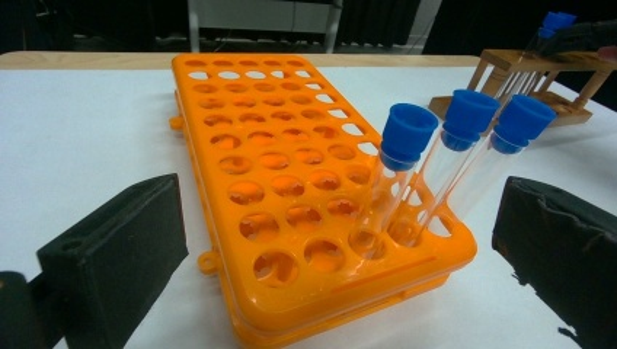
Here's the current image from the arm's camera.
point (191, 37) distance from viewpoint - 1532 millimeters
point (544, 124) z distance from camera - 114 millimeters
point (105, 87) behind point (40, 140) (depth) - 68 millimeters
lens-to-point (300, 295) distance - 123 millimeters
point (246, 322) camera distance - 118 millimeters
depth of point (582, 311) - 63 millimeters
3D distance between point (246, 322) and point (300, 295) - 22 millimeters
